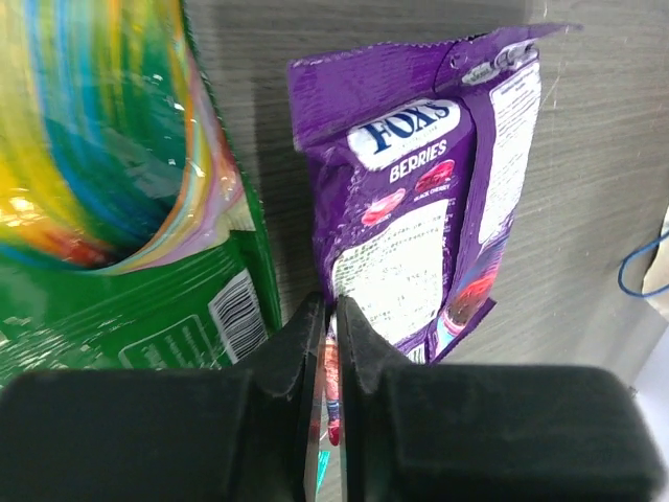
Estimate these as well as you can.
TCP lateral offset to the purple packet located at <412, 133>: Right 24mm.
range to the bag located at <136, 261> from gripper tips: 68mm.
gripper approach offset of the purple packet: 19mm.
